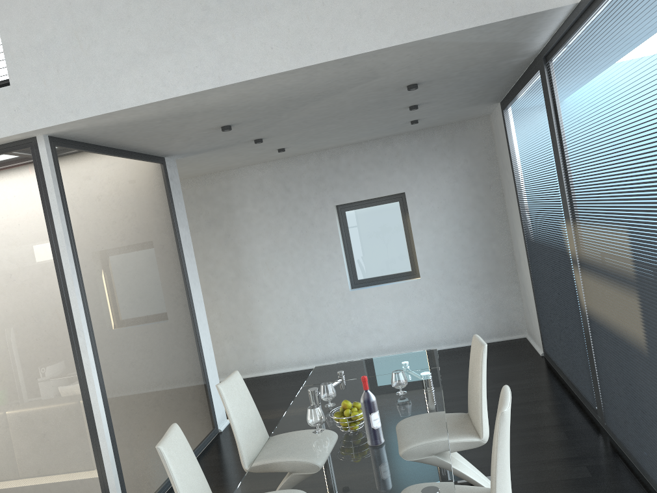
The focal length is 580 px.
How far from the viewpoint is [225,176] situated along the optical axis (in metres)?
7.43

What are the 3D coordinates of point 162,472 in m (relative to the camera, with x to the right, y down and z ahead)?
(-1.28, 1.74, 4.43)

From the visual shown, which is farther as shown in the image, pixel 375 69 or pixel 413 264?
pixel 413 264

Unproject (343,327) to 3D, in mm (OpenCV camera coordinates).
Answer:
(190, 1033, 7327)

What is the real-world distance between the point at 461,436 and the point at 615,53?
2.15 metres

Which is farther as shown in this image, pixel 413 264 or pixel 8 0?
pixel 413 264

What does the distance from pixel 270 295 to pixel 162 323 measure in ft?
8.71

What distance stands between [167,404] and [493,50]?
3.63 m

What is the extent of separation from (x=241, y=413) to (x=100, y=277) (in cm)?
145

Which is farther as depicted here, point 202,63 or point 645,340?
point 202,63

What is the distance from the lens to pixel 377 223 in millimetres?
7381

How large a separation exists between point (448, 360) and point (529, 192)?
2296 mm

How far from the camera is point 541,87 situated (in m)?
4.19

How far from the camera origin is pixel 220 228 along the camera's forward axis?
7.49m

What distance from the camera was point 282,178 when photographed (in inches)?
288

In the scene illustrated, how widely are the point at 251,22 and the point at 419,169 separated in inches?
160

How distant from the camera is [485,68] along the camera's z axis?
166 inches

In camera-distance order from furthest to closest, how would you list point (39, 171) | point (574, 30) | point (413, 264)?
point (413, 264) → point (39, 171) → point (574, 30)

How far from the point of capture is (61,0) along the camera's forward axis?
3471 millimetres

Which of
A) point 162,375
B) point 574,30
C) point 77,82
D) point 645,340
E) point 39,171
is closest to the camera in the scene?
point 645,340

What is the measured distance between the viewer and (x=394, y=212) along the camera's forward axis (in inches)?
289

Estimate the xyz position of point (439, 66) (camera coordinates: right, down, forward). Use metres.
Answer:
(0.75, -1.21, 3.88)

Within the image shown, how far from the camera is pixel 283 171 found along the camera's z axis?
730cm
